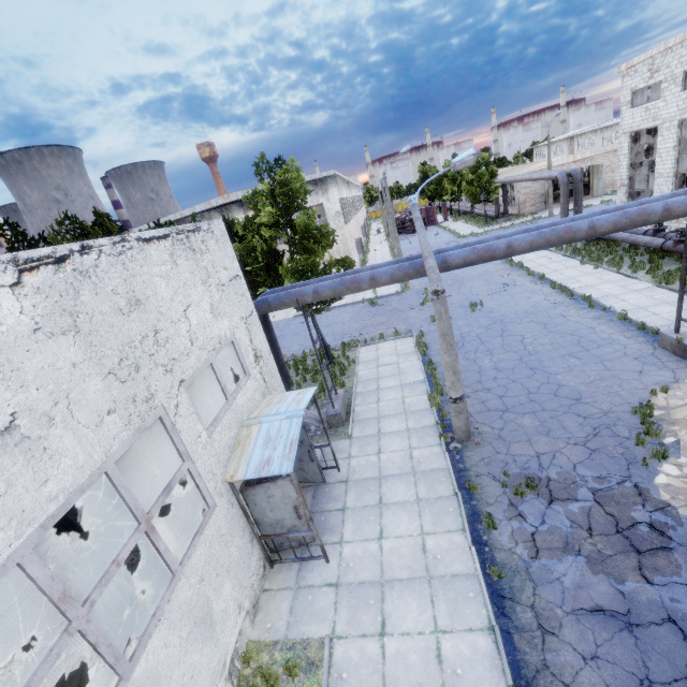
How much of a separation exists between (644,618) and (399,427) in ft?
23.5

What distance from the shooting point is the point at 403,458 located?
34.8ft

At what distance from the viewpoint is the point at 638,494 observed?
7.75 metres

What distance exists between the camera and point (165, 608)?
5.23 metres

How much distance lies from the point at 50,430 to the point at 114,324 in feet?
5.95

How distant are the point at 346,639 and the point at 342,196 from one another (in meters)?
35.9

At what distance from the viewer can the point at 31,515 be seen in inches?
147

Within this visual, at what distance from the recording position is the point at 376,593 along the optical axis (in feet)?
23.8

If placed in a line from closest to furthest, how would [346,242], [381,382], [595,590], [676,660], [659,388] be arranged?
[676,660]
[595,590]
[659,388]
[381,382]
[346,242]

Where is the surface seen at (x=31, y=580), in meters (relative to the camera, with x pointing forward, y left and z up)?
(3.69, 3.35, -2.54)

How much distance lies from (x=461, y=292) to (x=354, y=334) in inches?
324

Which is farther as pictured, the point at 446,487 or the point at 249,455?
the point at 446,487

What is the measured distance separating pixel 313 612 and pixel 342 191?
122 ft

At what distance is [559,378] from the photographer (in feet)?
40.2

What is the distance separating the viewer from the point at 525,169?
47125 mm

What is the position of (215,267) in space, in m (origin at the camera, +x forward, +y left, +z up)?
(8.79, 3.28, 1.94)

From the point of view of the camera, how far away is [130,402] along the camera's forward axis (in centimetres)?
534

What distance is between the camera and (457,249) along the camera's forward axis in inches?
438

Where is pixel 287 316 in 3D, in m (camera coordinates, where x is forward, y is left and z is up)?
(29.47, 4.83, 2.35)

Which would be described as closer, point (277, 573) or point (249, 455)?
point (249, 455)

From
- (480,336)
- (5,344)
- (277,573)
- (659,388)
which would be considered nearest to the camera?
(5,344)

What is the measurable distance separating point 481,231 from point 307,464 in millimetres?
41297

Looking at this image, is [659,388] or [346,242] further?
[346,242]
